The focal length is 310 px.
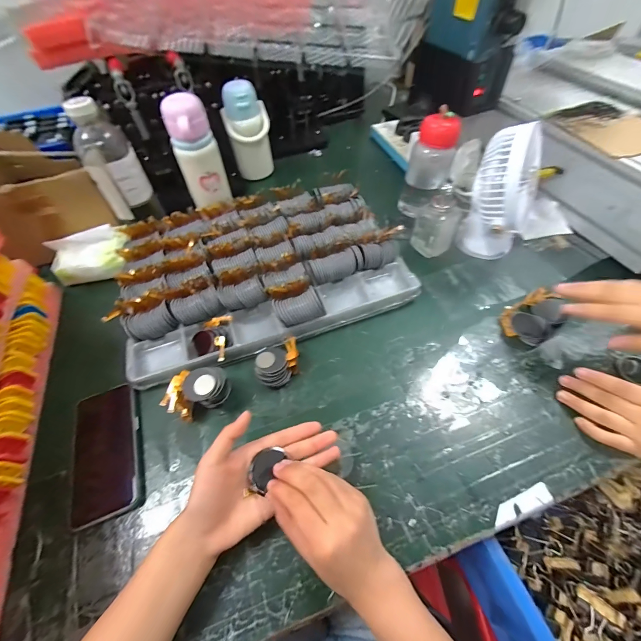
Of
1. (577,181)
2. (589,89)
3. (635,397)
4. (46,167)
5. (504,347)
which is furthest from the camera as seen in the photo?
(46,167)

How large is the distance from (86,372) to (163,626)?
0.358 m

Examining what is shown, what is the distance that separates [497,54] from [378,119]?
0.434 meters

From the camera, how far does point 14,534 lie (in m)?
0.332

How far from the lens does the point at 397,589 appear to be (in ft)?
0.890

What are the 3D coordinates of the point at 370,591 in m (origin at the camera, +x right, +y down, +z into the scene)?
(0.044, 0.236, 0.266)

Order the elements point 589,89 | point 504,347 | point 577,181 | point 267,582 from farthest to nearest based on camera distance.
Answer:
point 589,89, point 577,181, point 504,347, point 267,582

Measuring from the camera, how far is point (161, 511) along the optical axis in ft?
1.138

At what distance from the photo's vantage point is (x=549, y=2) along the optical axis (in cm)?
87.8

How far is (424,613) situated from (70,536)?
1.219 ft

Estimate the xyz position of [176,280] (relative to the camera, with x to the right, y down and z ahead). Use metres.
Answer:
(-0.232, -0.064, 0.491)

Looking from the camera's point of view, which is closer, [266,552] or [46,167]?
[266,552]

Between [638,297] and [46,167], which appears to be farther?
[46,167]

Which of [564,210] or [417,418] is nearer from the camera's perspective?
[417,418]

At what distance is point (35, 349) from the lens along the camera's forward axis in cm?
44.9

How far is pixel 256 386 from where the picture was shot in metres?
0.417

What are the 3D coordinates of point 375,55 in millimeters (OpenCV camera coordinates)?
(88, -423, 487)

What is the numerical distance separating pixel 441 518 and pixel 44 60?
94.2cm

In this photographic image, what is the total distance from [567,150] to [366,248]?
1.216 ft

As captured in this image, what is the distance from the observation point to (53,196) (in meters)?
0.571

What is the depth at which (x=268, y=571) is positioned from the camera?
310 mm

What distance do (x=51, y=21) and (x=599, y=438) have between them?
106.1cm

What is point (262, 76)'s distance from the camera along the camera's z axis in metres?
0.675
